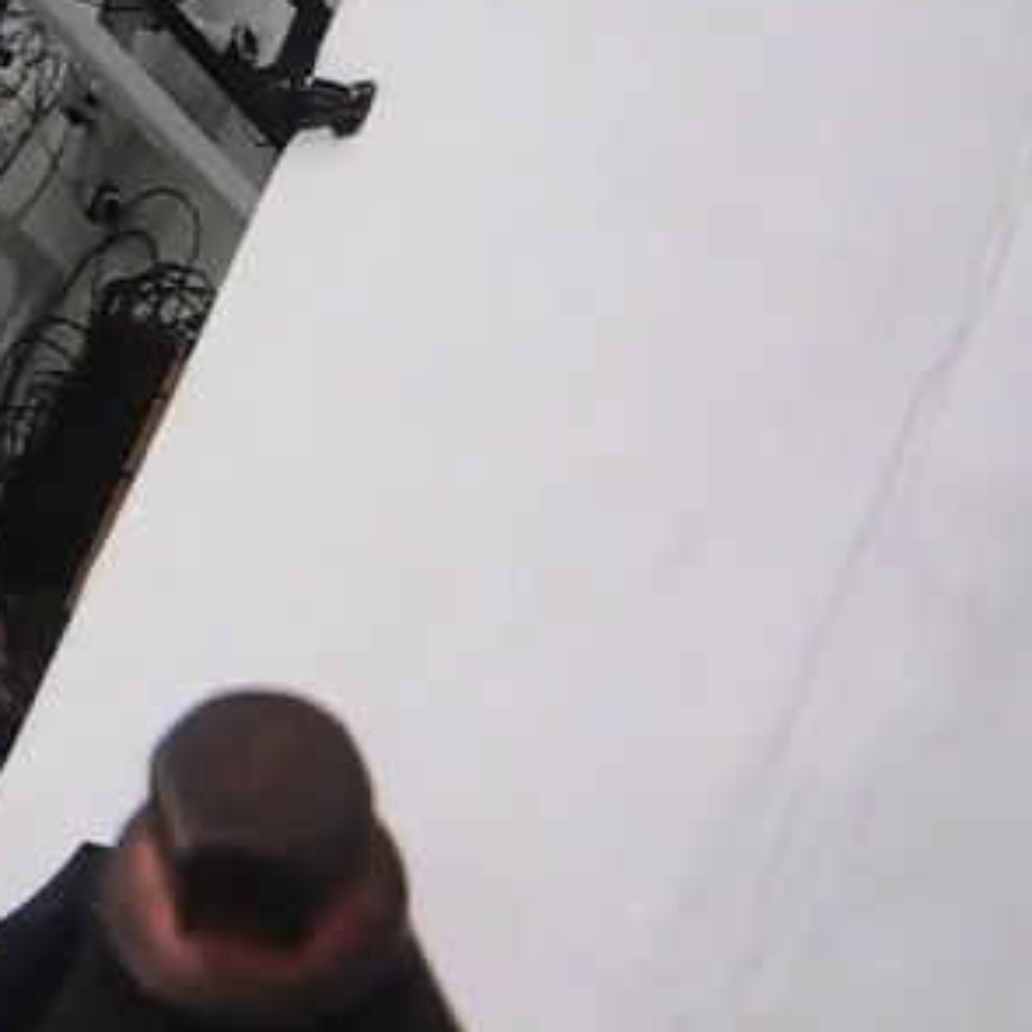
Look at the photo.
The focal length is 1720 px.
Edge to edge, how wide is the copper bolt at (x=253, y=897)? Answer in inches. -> 0.6 in.
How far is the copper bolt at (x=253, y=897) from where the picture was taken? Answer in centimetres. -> 9.2 cm.
